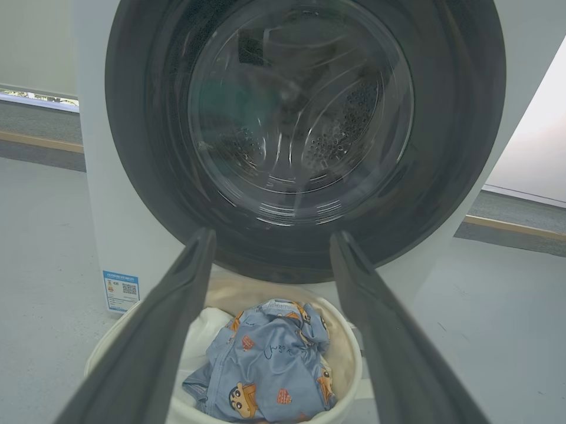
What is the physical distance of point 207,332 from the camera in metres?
0.510

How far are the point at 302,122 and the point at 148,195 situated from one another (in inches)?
9.93

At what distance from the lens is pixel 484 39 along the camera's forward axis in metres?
0.303

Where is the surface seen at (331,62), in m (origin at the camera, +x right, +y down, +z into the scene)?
(0.064, -0.200, 0.384)

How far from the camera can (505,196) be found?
1461mm

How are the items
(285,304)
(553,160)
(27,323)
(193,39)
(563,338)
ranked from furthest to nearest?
1. (553,160)
2. (563,338)
3. (27,323)
4. (285,304)
5. (193,39)

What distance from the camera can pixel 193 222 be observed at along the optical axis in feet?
1.466

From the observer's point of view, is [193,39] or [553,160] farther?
[553,160]

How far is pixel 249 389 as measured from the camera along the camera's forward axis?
421mm

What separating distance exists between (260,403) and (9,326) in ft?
1.803

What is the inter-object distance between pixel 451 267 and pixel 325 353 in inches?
31.80

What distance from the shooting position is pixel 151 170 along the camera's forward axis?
0.409 metres

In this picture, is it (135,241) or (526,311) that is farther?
(526,311)

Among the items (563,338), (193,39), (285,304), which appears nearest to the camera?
(193,39)

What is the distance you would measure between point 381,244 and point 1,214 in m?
1.084

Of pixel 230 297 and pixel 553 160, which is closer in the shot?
pixel 230 297

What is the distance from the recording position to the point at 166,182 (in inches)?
16.64

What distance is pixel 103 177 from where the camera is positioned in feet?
1.470

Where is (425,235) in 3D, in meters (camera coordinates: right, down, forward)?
(0.208, 0.035, 0.426)

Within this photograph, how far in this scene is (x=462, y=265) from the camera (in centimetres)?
108.4

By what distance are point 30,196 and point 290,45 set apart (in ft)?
3.445

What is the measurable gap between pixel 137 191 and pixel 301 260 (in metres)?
0.271

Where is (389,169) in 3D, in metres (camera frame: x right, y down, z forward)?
(0.154, -0.061, 0.423)
